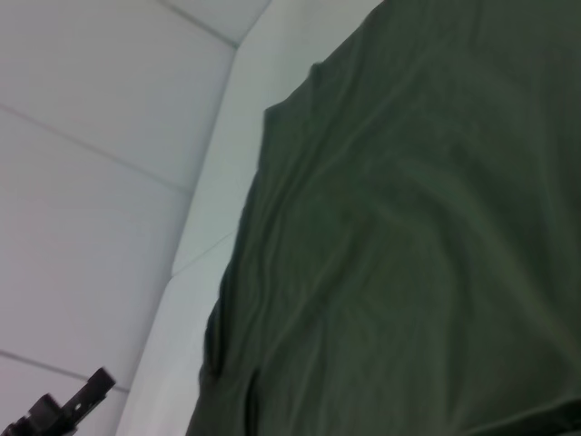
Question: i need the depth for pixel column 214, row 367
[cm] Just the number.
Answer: 58.5

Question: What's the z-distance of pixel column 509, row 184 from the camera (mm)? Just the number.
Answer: 327

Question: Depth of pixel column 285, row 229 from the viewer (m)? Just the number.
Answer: 0.584

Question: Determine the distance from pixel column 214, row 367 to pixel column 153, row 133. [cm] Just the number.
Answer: 61.2

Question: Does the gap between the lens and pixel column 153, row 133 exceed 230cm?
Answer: No.

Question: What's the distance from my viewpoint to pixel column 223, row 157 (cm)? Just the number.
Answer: 96.3

